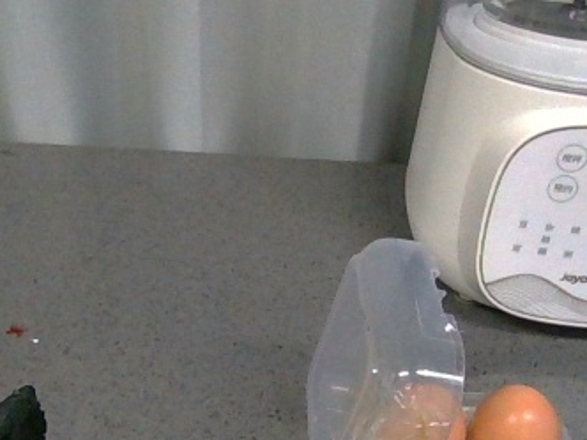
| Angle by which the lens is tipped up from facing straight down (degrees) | 63 deg |
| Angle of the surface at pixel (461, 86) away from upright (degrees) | 1 deg |
